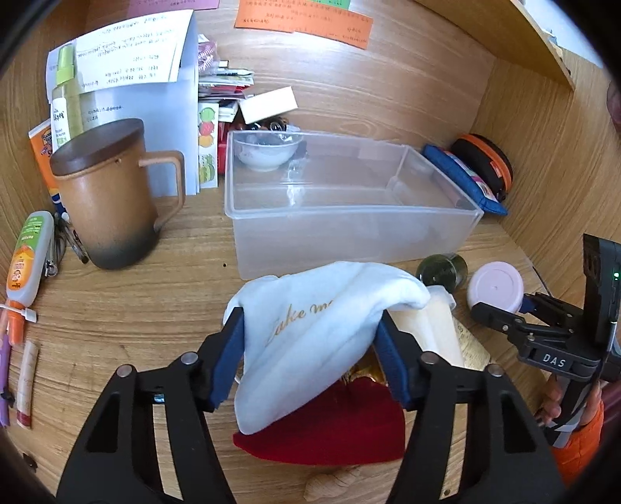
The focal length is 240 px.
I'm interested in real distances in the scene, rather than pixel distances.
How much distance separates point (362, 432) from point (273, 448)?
5.3 centimetres

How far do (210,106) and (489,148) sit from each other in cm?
48.1

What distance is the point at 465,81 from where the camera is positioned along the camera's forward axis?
32.8 centimetres

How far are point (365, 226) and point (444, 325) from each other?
9.4 centimetres

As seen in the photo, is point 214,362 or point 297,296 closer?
point 214,362

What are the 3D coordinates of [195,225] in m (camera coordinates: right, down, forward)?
(-0.120, -0.026, 0.227)

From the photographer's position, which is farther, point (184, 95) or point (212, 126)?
point (212, 126)

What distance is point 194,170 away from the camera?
0.810 feet

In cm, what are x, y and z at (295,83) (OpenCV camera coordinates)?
(-2.4, -26.3, 30.8)

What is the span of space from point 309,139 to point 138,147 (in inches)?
7.84

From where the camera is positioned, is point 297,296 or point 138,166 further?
point 138,166

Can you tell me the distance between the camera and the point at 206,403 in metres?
0.060

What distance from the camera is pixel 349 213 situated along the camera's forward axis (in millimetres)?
164

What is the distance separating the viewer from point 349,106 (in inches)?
13.96

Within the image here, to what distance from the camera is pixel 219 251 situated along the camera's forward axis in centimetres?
21.0

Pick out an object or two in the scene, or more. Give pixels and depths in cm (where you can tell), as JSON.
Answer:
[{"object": "orange-capped tube", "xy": [29, 256]}, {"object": "white pouch", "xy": [311, 361], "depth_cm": 9.5}, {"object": "lidded brown mug", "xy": [105, 202]}, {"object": "red pouch", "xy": [342, 423], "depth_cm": 11.5}]

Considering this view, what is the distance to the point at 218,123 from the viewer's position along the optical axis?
0.234m

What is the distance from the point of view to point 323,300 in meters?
0.113
